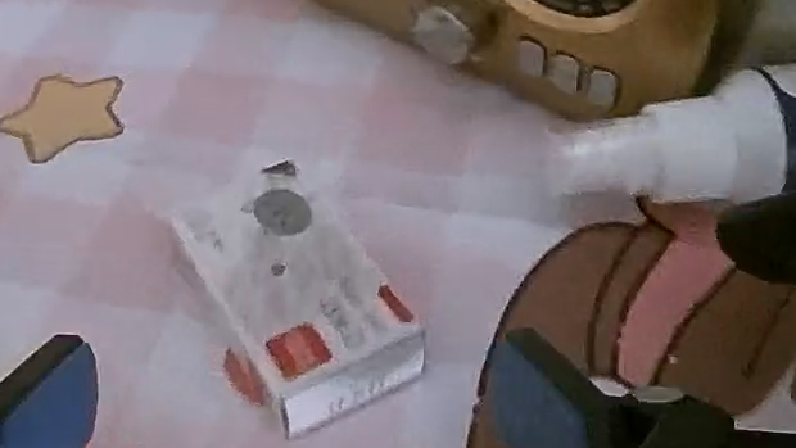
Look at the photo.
Prompt: Before I do anything, I need to know how wide the small white carton at x=298, y=299 is.
Response: approximately 3.1 centimetres

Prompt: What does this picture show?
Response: A small white box with red and grey markings lies on a pink and white checkered cloth with cartoon designs, with a white-ended object at the right and dark blue gripper fingers at the bottom.

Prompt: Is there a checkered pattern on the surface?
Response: Yes

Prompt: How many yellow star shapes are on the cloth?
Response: One

